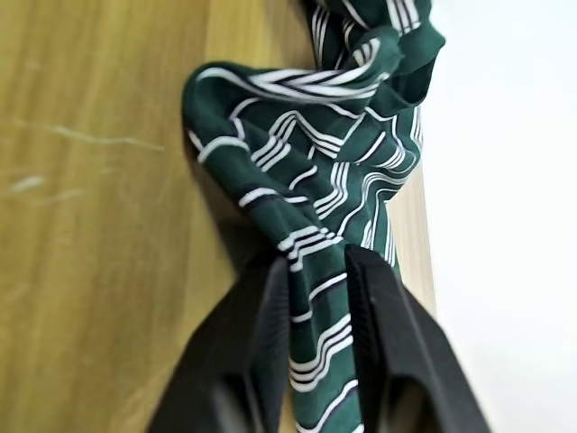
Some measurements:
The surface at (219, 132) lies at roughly 9cm from the camera.
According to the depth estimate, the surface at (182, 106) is 9cm from the camera.
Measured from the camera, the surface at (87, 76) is 7cm away.
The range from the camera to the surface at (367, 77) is 12cm.
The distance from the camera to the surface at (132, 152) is 8cm.
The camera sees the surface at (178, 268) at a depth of 9cm.
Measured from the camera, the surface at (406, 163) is 21cm away.
